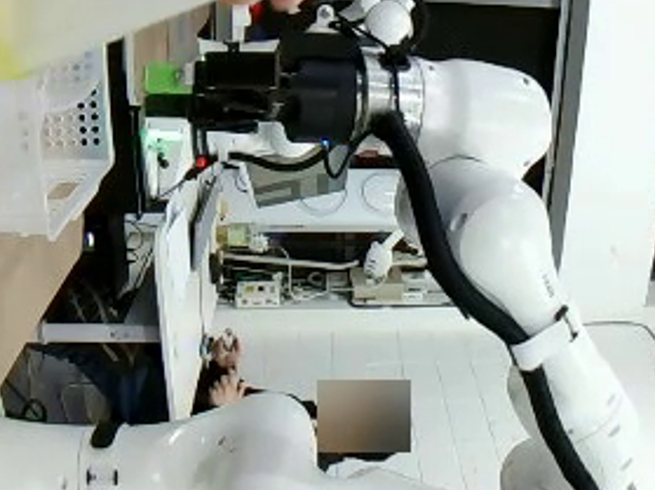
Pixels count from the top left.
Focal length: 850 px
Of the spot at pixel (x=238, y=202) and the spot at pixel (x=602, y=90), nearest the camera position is the spot at pixel (x=238, y=202).
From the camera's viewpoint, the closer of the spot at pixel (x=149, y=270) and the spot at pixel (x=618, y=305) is the spot at pixel (x=149, y=270).
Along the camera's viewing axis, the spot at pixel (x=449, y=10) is 4.94 meters out.
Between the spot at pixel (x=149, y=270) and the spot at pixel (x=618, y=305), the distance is 3.59 meters.
